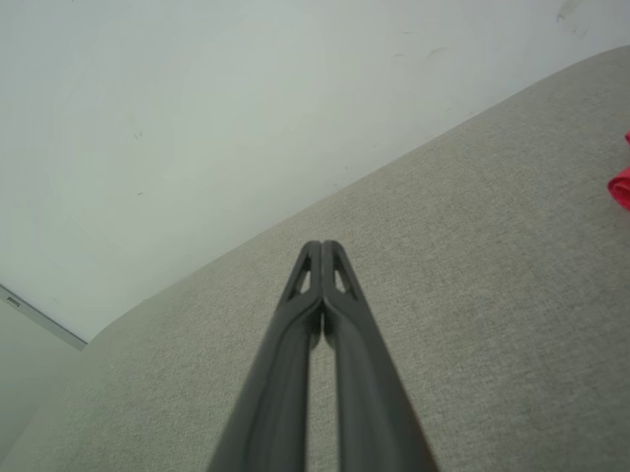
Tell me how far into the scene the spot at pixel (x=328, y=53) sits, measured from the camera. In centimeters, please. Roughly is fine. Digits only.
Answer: 56
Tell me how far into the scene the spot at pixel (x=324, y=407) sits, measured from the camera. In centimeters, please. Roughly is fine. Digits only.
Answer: 23
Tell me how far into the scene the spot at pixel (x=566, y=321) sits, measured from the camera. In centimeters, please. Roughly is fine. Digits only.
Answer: 18
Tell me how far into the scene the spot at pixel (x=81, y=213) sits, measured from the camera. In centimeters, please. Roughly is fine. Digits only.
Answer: 79
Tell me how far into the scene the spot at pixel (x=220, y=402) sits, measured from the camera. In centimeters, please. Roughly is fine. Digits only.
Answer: 29
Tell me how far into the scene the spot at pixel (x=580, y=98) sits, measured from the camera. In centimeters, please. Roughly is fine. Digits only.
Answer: 32
